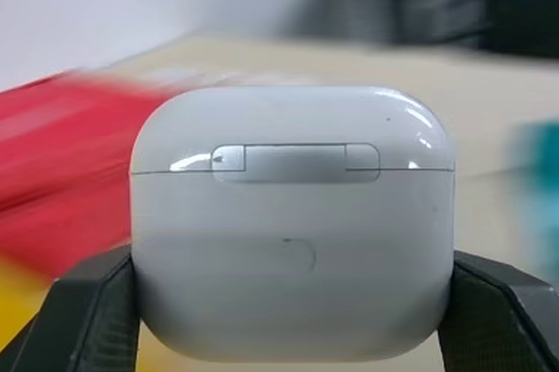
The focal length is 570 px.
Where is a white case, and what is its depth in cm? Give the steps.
Location: (291, 221)
Opposite edges: (131, 224), (453, 224)
Apparent span = 453 - 131 = 322 px
True span: about 5.0 cm
Depth = focal length * true span / apparent span = 570 * 5.0 / 322 = 8.9 cm
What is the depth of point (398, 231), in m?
0.082
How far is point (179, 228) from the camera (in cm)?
8.5
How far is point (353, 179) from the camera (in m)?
0.081
